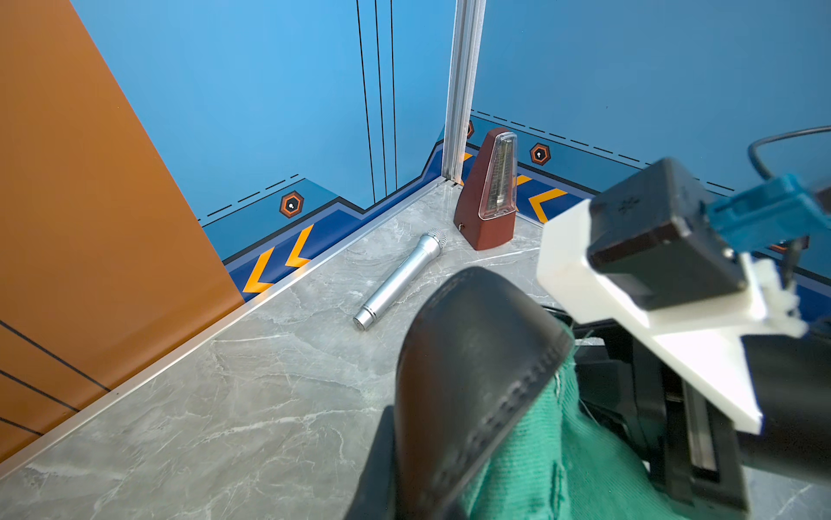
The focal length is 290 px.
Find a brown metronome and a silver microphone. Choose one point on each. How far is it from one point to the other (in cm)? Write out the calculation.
Brown metronome: pixel (487, 194), depth ≈ 53.7 cm
Silver microphone: pixel (401, 282), depth ≈ 49.8 cm
Difference across the image ≈ 21.8 cm
Depth difference = 53.7 − 49.8 = 3.9 cm
Straight-line distance = √(difference across the image² + depth difference²) = √(21.8² + 3.9²) = 22.1 cm
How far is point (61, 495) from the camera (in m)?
0.320
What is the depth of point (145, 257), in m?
0.378
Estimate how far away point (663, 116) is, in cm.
48.4
